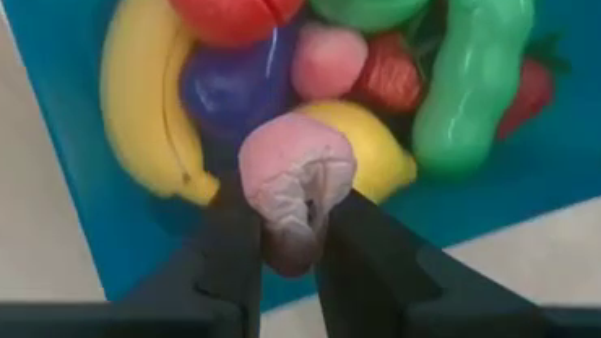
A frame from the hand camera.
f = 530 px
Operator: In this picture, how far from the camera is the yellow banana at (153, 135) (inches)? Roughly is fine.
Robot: 7 inches
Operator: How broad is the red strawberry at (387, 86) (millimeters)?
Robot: 21 millimeters
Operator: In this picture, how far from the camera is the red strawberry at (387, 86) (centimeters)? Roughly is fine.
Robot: 19 centimeters
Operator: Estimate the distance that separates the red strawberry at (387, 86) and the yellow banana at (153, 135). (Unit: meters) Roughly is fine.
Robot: 0.09 meters
